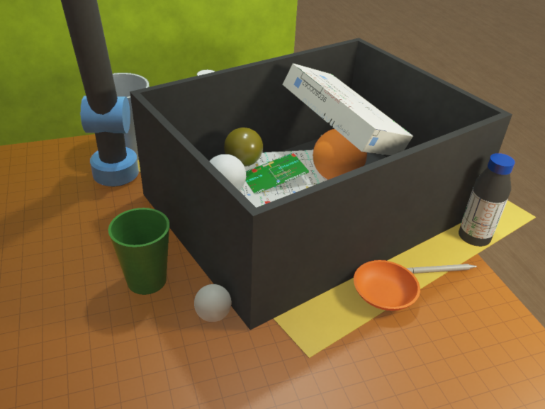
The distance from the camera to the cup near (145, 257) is 606 millimetres.
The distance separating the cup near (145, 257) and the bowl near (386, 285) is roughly 298 millimetres.
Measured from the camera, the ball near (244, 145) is 754 millimetres away.
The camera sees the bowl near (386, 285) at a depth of 675 millimetres.
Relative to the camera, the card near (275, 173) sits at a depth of 767 millimetres.
